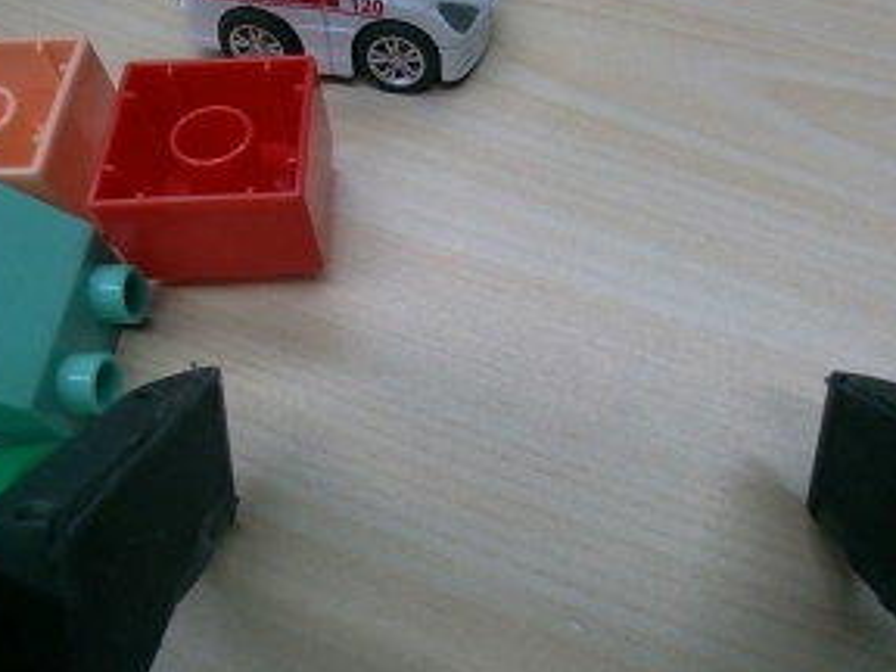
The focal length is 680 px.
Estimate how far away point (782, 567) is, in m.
0.10
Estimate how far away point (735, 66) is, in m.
0.15
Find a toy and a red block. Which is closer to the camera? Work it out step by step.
Toy: pixel (402, 32), depth ≈ 13.0 cm
Red block: pixel (210, 200), depth ≈ 9.7 cm
Compare the depths: 9.7 < 13.0
Closer: red block
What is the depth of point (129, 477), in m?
0.06
